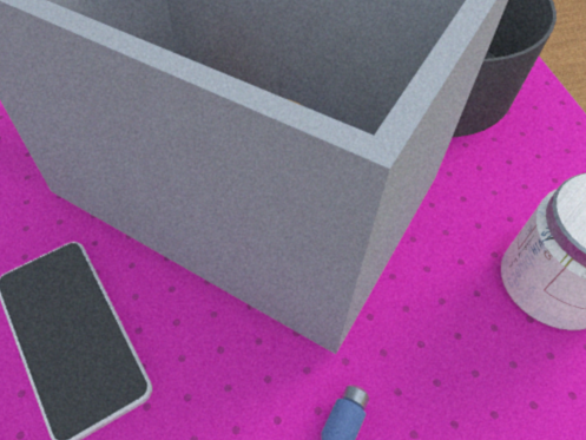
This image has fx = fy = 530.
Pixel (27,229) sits 460 mm from the camera.
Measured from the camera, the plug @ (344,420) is 360 mm away.
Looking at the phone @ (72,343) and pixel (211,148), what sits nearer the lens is pixel (211,148).
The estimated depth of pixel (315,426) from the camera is 378 mm.
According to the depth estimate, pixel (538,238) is 387 mm from the camera.
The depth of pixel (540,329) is 427 mm.
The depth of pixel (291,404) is 386 mm.
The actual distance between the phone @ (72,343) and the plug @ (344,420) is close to 209 mm.
